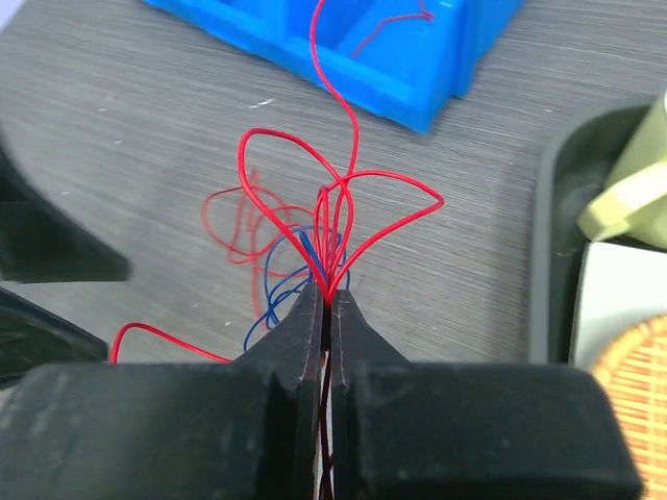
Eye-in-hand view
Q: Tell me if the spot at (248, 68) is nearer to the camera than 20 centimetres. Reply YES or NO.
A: NO
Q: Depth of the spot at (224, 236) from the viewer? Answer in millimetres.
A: 354 millimetres or so.
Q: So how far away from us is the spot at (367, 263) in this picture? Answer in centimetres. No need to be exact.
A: 32 centimetres, roughly.
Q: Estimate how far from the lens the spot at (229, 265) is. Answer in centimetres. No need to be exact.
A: I'd say 34 centimetres.
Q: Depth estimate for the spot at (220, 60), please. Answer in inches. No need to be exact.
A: 17 inches from the camera.
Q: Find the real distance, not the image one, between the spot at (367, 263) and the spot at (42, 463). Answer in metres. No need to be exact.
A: That's roughly 0.29 metres.
